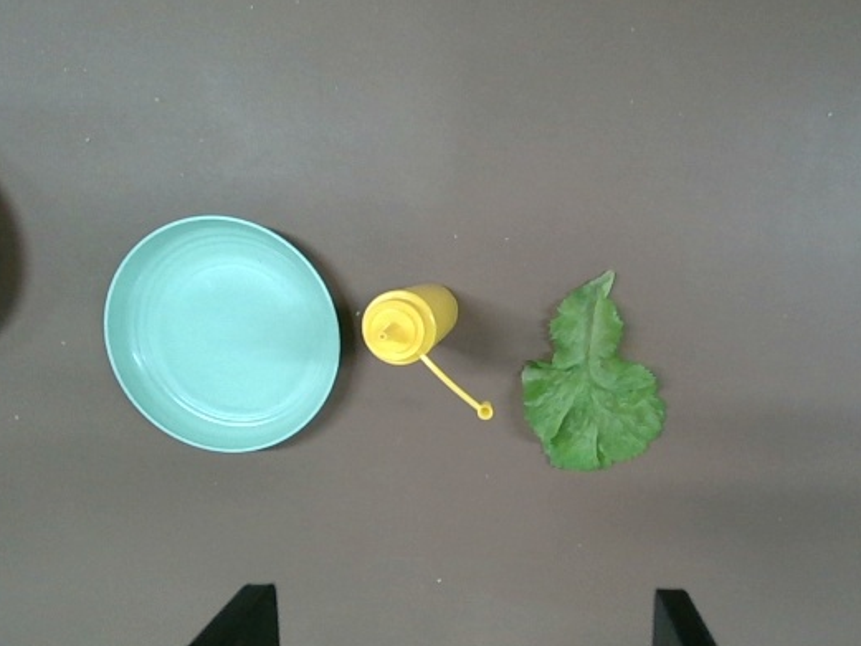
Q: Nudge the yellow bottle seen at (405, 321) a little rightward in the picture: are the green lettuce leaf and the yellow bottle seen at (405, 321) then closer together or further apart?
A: Closer together.
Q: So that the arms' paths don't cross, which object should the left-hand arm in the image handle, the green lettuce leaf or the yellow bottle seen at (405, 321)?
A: The yellow bottle.
